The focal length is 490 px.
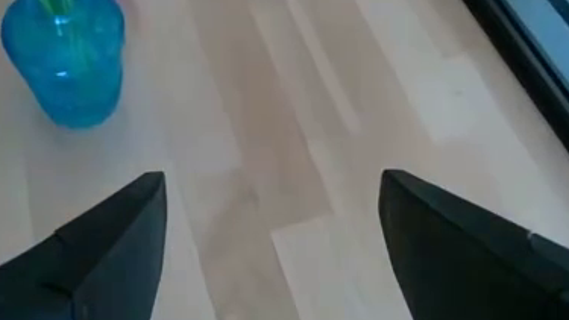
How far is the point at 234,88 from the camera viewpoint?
0.36 metres

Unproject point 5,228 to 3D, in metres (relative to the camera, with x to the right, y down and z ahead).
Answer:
(-0.170, 0.042, 0.285)

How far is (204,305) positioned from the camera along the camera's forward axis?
0.963 ft

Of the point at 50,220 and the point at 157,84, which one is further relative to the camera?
the point at 157,84

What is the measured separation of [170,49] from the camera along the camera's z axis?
0.37 m

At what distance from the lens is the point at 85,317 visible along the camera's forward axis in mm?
62

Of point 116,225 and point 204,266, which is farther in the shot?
point 204,266

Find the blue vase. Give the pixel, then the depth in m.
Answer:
(64,50), 0.255 m

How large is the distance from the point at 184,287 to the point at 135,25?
0.20 m

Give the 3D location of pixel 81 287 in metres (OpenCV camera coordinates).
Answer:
(-0.025, 0.016, 0.060)

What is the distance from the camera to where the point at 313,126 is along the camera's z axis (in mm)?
363

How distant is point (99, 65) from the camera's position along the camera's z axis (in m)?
0.27

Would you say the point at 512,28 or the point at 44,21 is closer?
the point at 44,21

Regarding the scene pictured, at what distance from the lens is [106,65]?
10.78 inches

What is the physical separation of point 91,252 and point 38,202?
261mm

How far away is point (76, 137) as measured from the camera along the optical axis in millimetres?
319

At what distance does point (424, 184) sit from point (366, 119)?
27.7cm

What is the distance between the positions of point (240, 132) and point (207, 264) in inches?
3.75
